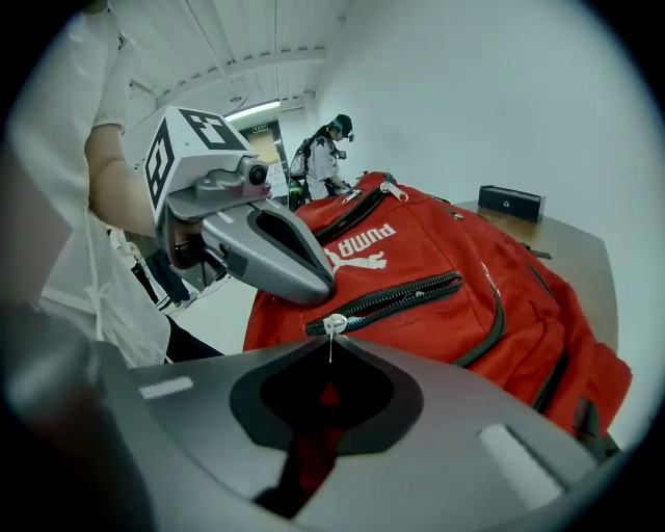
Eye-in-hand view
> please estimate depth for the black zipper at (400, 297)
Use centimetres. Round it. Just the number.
11
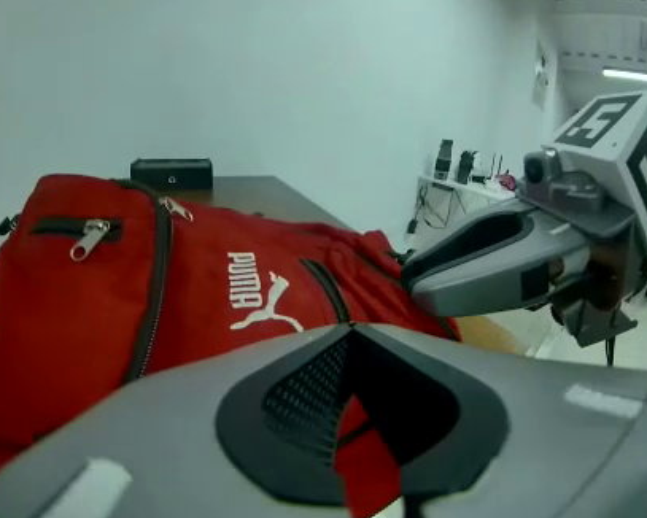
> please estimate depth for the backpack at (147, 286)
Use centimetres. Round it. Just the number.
14
